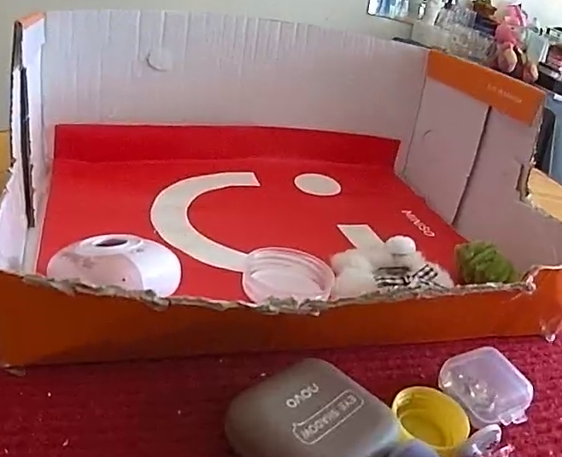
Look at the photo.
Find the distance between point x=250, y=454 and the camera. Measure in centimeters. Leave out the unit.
14.7
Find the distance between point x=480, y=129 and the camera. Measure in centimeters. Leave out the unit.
32.7
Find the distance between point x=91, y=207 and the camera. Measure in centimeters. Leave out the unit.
28.7
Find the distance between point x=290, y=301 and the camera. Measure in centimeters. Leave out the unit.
16.8
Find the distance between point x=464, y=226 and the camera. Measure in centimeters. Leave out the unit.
34.5
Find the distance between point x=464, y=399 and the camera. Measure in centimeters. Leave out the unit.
18.7
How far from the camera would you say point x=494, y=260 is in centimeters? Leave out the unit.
24.9
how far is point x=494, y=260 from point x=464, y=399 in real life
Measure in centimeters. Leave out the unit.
8.7
